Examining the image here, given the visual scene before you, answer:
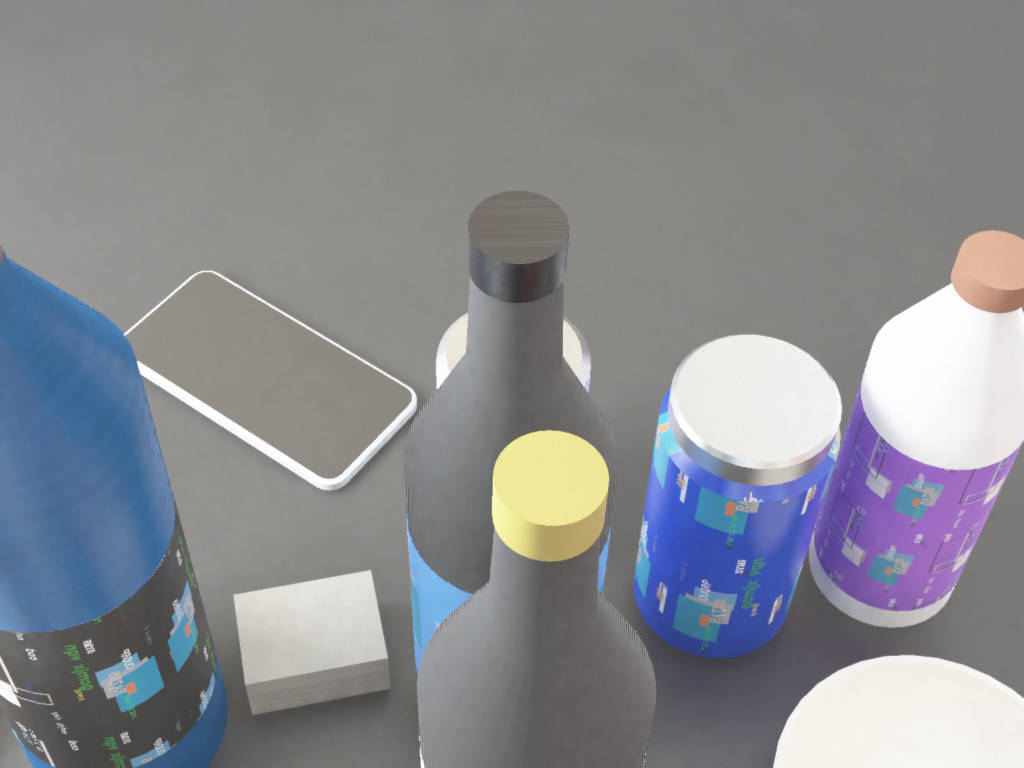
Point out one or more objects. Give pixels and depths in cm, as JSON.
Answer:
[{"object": "block", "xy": [311, 642], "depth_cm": 67.4}, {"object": "bottle", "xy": [927, 443], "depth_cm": 61.0}]

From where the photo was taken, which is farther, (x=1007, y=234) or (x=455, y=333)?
(x=455, y=333)

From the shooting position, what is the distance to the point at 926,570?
2.225 ft

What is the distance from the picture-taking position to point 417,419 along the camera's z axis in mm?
544

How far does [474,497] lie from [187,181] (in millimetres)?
442

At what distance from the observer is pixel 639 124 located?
3.045 ft

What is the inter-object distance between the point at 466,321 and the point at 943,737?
275 millimetres

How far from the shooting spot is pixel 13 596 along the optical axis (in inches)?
20.20

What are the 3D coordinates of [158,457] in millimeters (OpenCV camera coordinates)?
(-122, 25, 533)

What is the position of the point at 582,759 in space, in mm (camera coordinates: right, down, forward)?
(21, 112, 462)

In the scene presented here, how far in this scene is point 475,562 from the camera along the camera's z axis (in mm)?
533

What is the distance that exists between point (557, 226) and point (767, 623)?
0.294m

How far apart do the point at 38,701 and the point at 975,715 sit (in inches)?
15.29

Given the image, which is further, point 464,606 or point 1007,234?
point 1007,234

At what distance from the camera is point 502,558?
0.416 meters

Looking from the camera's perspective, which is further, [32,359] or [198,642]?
[198,642]

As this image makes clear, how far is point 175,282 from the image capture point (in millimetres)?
842

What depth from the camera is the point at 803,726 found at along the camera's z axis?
2.142 ft
